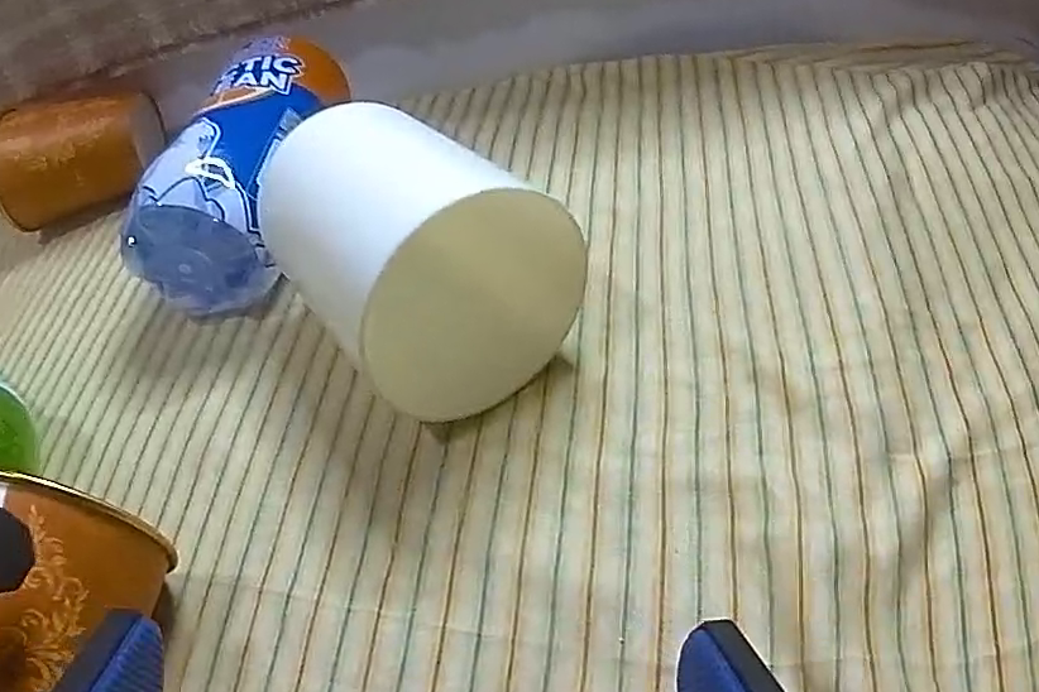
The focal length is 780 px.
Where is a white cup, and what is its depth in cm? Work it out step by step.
Position in the image: (431, 263)
Endpoints: (325, 325), (510, 173)
Size in the image = sqrt((510 - 325)^2 + (325 - 173)^2) = 239 px
Actual size: about 6.4 cm
Distance = focal length * actual size / size in the image = 780 * 6.4 / 239 = 20.9 cm
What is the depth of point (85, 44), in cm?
36.0
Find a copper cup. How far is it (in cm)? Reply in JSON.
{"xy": [60, 159], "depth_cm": 35.6}
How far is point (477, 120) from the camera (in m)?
0.34
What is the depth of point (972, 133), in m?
0.24
